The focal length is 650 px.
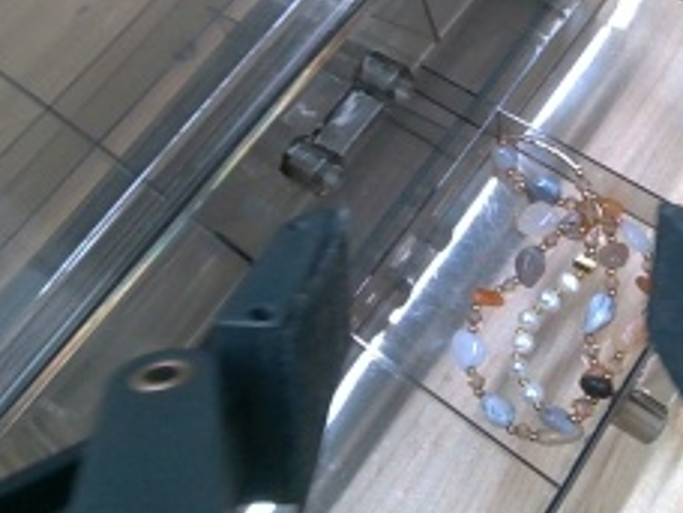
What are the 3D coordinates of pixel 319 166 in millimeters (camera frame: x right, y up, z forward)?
(-4, 19, 137)

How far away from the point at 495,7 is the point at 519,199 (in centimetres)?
6.8

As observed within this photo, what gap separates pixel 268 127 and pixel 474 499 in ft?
0.40

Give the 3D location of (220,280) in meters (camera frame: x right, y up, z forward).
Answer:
(-0.025, -0.005, 0.145)

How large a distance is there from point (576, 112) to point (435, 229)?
7.1 centimetres

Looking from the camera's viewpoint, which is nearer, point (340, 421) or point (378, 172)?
point (378, 172)

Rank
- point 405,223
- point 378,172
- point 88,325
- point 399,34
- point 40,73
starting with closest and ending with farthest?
point 88,325 → point 399,34 → point 378,172 → point 405,223 → point 40,73

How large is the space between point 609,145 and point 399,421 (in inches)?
4.55

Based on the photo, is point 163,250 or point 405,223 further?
point 405,223

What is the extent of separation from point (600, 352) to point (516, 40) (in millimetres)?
115

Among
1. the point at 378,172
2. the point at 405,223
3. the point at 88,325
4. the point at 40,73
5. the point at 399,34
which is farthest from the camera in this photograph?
the point at 40,73

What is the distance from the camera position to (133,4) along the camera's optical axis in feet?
0.75

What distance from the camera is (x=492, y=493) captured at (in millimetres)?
186

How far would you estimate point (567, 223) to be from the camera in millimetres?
167

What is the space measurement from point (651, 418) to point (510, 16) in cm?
13.8

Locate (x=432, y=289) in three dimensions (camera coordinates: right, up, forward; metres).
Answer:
(0.030, -0.011, 0.211)

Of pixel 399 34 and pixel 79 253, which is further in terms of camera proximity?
pixel 399 34

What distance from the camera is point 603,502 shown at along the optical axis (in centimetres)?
17.5

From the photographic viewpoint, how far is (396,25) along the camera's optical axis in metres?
0.15

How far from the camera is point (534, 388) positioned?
0.16 meters

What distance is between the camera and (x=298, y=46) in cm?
13.1

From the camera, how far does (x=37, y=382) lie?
0.12 metres

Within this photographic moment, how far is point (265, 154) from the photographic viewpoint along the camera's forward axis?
0.14 metres
